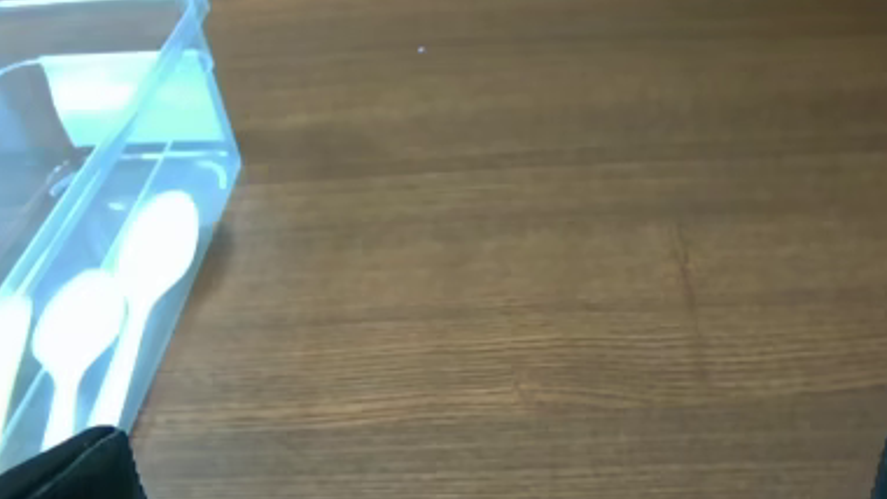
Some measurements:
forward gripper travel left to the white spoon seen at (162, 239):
243 mm
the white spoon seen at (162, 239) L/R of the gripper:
left
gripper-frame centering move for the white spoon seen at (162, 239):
left 164 mm, down 98 mm
